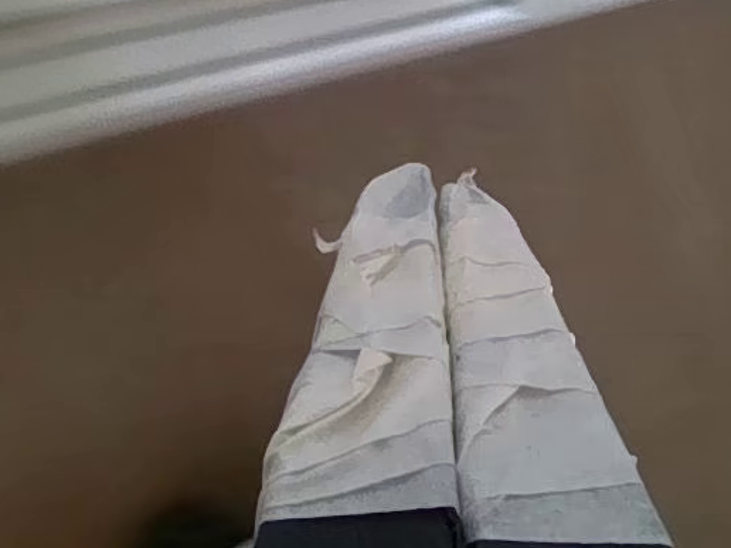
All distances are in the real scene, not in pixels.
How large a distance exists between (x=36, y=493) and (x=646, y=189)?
2.956 feet

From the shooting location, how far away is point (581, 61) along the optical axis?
49.09 inches

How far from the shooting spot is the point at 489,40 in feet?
3.732

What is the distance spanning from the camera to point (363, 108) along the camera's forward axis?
1.019 m

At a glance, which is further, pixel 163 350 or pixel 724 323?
pixel 724 323

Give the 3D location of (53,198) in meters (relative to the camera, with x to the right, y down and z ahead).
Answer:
(-0.279, -0.068, 0.819)

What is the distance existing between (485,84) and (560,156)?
152mm

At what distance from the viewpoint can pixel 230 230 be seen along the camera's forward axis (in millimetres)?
918

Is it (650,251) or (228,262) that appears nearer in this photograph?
(228,262)

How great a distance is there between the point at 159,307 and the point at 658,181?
77.4 cm

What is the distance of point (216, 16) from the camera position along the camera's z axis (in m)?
0.844

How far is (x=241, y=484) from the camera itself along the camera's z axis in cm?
90.3

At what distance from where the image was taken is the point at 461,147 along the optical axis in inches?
43.16

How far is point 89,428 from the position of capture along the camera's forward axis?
0.825 m

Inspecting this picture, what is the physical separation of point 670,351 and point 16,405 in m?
0.874

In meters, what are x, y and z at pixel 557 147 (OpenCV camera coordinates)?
(0.246, -0.164, 1.206)

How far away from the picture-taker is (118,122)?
78.7 cm

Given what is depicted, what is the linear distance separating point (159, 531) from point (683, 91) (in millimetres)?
986

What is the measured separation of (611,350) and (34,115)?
787mm

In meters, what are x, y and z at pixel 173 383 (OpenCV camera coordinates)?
(-0.182, 0.102, 0.874)
